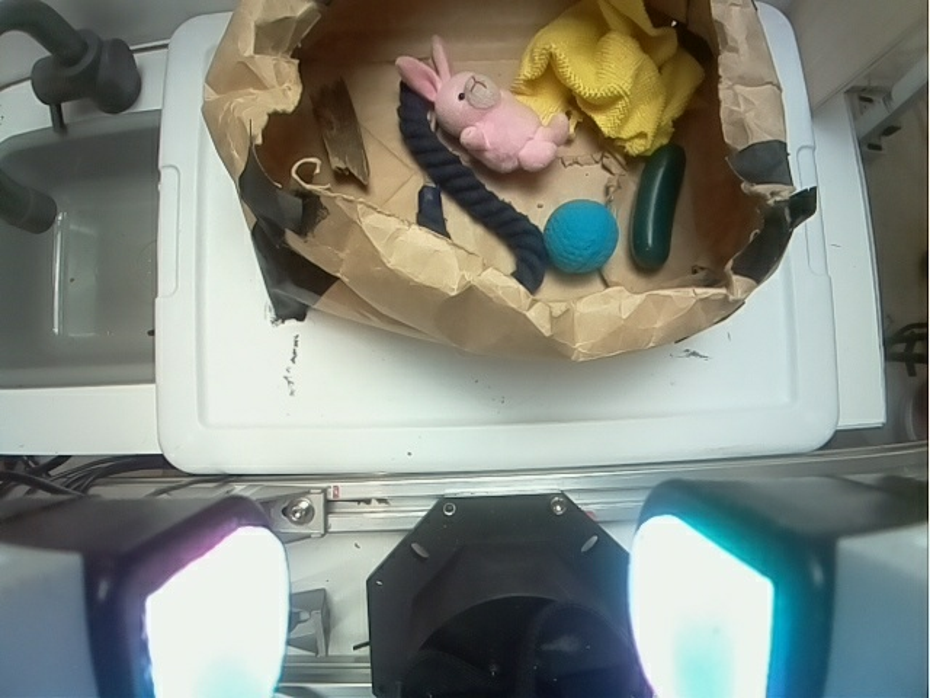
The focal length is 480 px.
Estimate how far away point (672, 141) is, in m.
0.271
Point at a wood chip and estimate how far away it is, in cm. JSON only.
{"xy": [343, 133], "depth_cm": 27.8}
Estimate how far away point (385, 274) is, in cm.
17.6
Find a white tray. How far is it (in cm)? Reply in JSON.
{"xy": [480, 422], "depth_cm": 27.9}
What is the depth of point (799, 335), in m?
0.280
